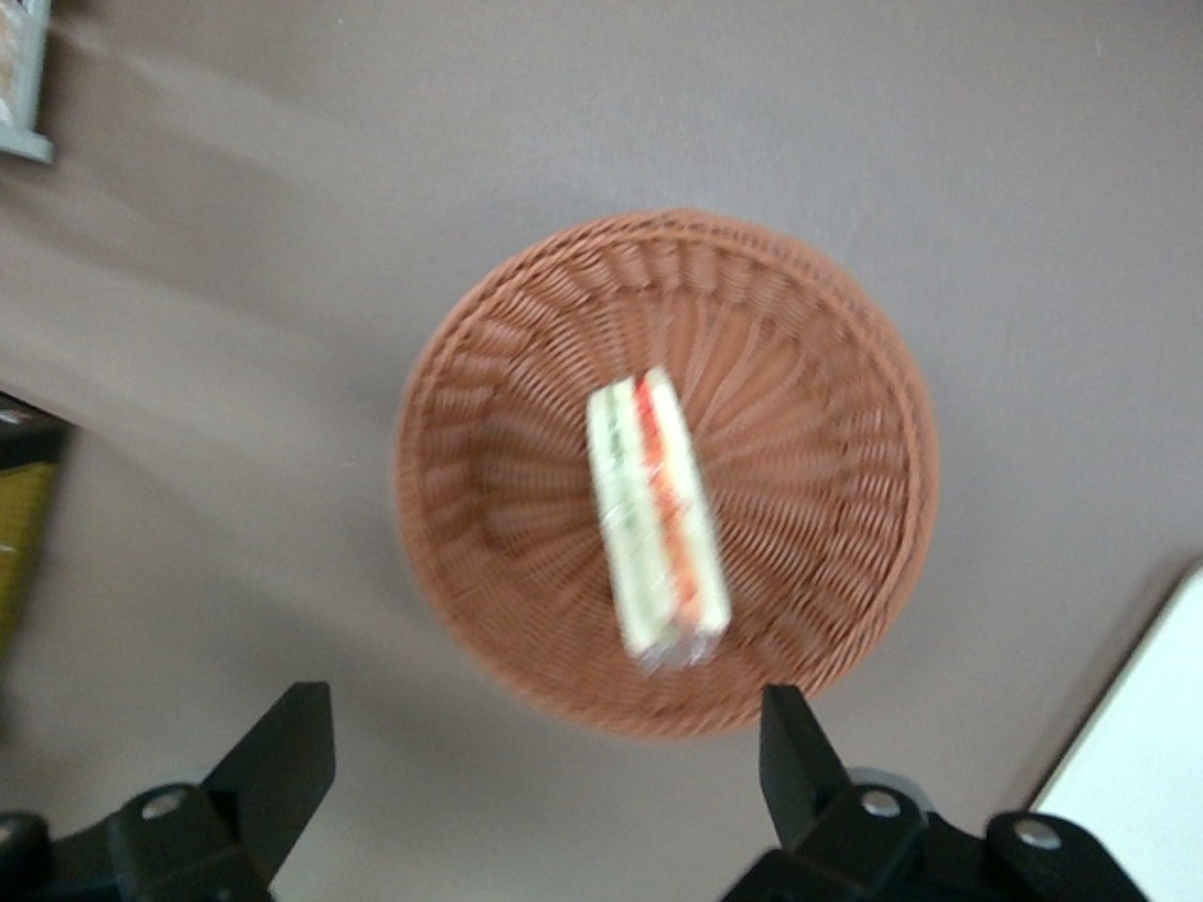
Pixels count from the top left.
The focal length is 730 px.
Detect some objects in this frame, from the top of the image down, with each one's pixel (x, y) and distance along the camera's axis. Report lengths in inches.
- brown wicker basket: [811, 418]; 16.6 in
- yellow and black box: [32, 442]; 17.0 in
- wrapped sandwich: [671, 600]; 13.2 in

